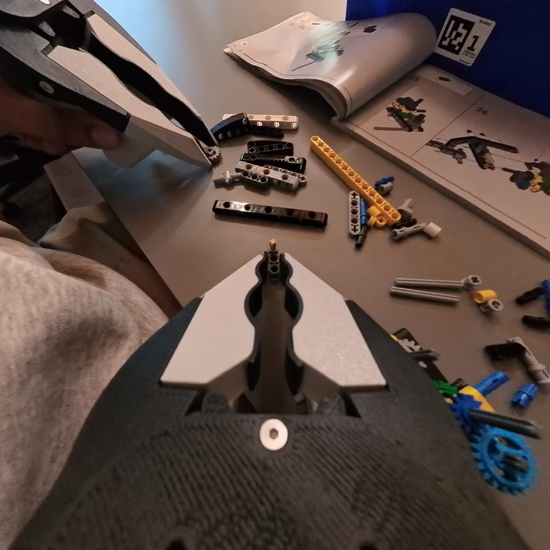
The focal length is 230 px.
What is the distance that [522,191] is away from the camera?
0.559 ft

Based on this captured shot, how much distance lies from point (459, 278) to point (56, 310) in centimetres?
21.0

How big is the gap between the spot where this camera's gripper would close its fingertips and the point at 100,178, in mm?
176

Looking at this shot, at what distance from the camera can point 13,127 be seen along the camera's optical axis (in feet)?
0.464

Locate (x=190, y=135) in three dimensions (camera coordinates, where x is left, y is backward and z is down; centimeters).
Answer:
(6.4, -17.7, -10.7)

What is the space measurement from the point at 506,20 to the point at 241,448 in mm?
328

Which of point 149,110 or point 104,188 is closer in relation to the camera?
point 149,110

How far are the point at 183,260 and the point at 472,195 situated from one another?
218 mm

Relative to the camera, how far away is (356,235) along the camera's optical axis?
167 mm

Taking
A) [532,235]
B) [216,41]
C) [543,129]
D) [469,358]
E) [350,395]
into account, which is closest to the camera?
[350,395]

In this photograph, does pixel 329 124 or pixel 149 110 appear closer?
pixel 149 110

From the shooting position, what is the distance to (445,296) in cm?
14.2

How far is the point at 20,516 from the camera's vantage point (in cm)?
6.6

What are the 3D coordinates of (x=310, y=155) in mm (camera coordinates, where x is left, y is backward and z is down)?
(-31, -201, -104)

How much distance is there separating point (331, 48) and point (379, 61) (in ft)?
0.196

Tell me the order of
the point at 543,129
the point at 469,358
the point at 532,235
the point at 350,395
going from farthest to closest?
1. the point at 543,129
2. the point at 532,235
3. the point at 469,358
4. the point at 350,395

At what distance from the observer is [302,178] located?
0.188 metres

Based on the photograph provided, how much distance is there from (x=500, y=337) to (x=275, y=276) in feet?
0.453

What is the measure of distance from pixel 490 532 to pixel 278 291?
124 mm

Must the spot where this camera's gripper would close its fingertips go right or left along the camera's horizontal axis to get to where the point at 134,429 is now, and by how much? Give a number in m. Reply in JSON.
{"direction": "left", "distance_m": 0.033}

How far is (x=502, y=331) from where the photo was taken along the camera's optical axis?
0.449 ft

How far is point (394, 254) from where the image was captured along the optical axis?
0.526 ft

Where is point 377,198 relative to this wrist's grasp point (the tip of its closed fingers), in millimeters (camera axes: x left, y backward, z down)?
(-76, -17, -42)

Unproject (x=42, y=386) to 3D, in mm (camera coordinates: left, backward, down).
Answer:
(76, -76, 37)

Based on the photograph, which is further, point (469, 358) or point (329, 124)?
point (329, 124)

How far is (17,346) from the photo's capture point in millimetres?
73

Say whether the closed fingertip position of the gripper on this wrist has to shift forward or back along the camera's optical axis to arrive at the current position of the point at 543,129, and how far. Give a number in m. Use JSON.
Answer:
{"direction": "forward", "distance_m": 0.041}
